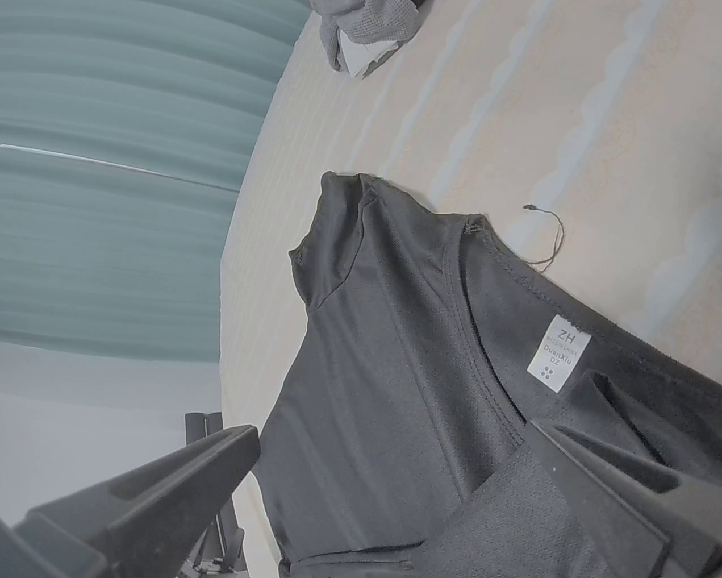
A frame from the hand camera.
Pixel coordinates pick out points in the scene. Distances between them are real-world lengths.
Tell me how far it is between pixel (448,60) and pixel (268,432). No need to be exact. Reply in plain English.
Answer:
They're about 57 cm apart.
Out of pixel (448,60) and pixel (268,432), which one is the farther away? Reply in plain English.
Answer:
Pixel (268,432), by depth.
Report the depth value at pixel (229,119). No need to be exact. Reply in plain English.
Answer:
123 cm or so.
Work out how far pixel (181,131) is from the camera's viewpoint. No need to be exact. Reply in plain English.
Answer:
Roughly 119 cm from the viewpoint.
